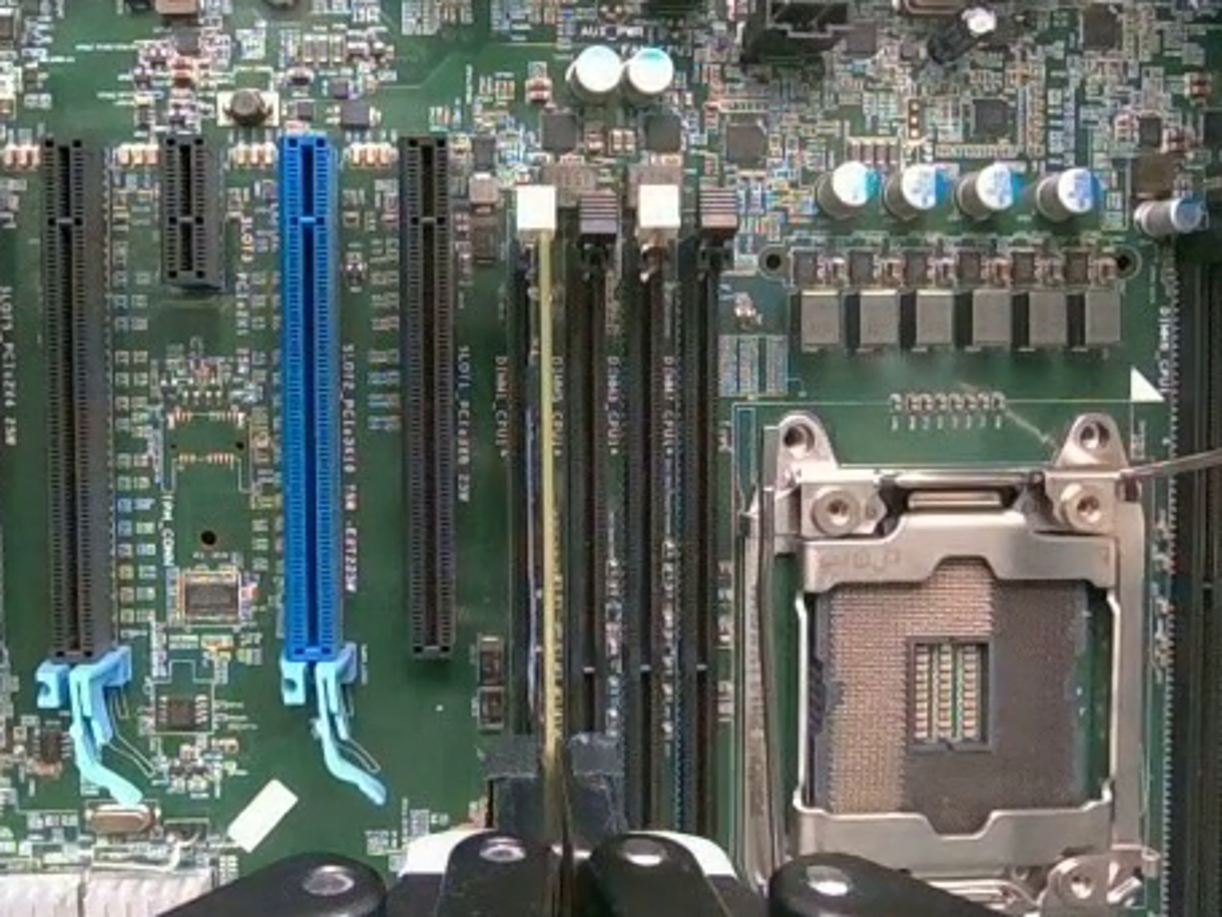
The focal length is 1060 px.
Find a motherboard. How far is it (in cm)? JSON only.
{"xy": [245, 459], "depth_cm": 19.0}
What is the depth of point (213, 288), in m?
0.188
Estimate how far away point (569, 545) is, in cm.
19.0
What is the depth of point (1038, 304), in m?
0.189
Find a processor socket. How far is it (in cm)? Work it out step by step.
Position in the image: (947, 660)
Edges: (798, 684), (1144, 670)
Size in pixels = sqrt((1144 - 798)^2 + (684 - 670)^2) = 346 px
True size: about 6.6 cm
Distance from the camera = focal length * true size / size in pixels = 1060 * 6.6 / 346 = 20.2 cm
